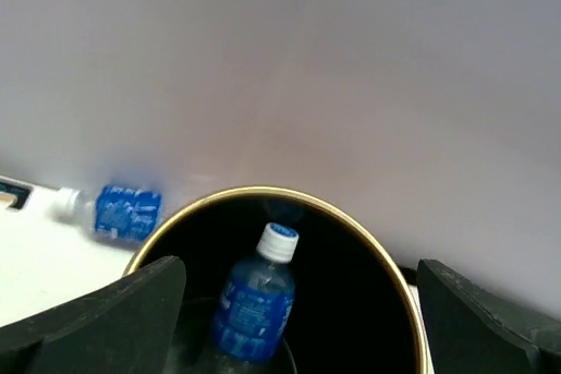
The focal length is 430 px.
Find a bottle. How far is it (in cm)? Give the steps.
Position in the image: (122, 213)
Edge pixels: (102, 236), (110, 184)
Size in pixels = √((110 − 102)² + (236 − 184)²) = 53 px
Real size ≈ 6.3 cm
Depth = focal length × real size ÷ size in pixels = 430 × 6.3 ÷ 53 = 51.1 cm
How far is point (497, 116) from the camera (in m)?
0.423
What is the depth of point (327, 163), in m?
0.503
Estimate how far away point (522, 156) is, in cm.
46.5
